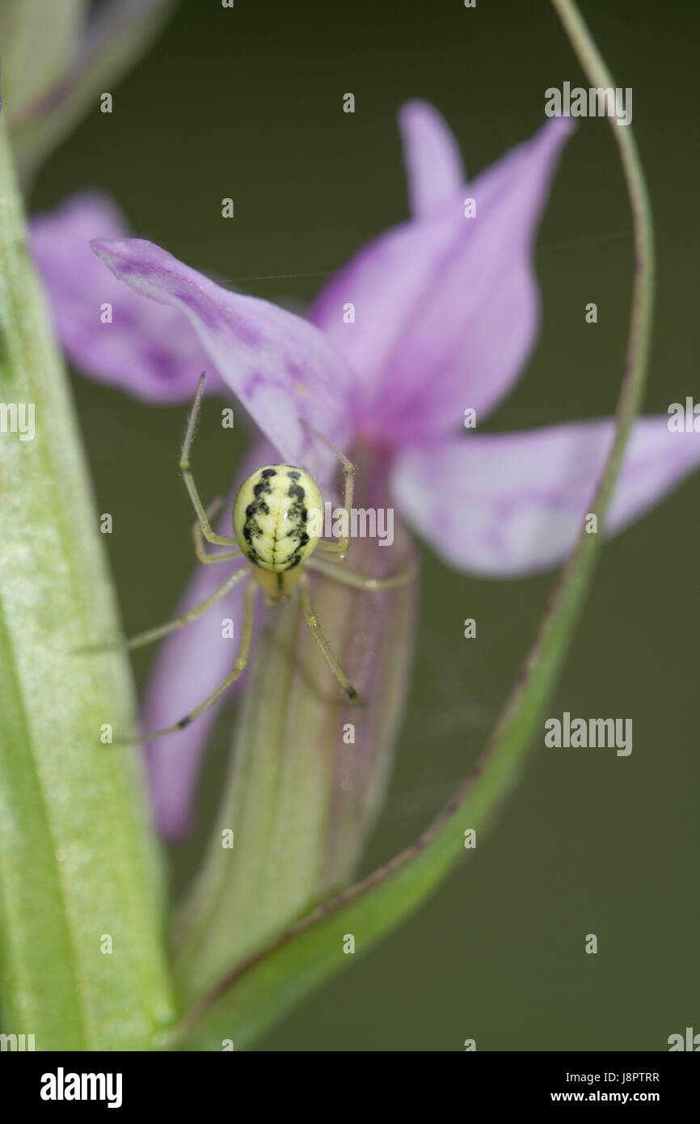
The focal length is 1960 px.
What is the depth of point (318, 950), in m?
0.07
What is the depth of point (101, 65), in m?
0.08
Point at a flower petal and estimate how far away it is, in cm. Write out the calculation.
Location: (193, 679)
Edges: (160, 830), (258, 440)
Size in the image = √((258 - 160)² + (830 - 440)²) = 402 px
Actual size ≈ 1.7 cm
Depth = focal length × actual size / size in the image = 1960 × 1.7 / 402 = 8.3 cm
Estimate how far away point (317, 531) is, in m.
0.07
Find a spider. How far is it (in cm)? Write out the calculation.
Location: (267, 553)
Edges: (187, 725), (311, 428)
Size in the image = √((311 - 187)² + (725 - 428)²) = 322 px
Actual size ≈ 1.2 cm
Depth = focal length × actual size / size in the image = 1960 × 1.2 / 322 = 7.3 cm
